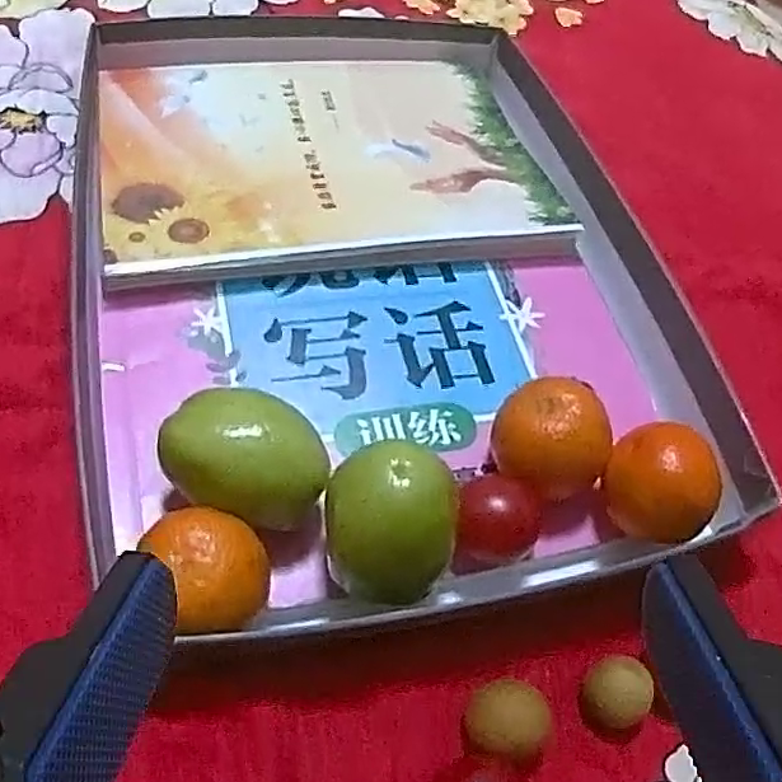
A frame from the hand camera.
The orange near (548,439) or the green fruit near (393,501), which one's closer? Tell me briefly.
The green fruit, it seems.
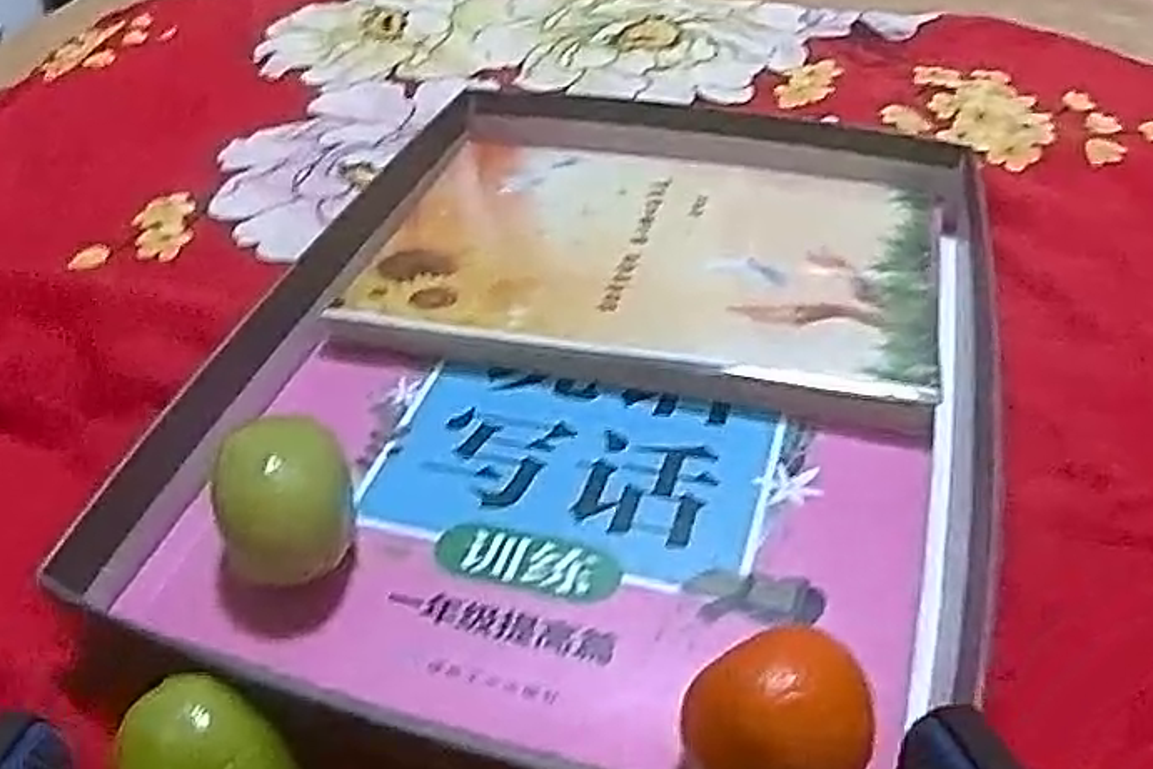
The small orange near (776,721) or the green apple near (286,489), which one's closer? Tell me briefly.
The small orange, it seems.
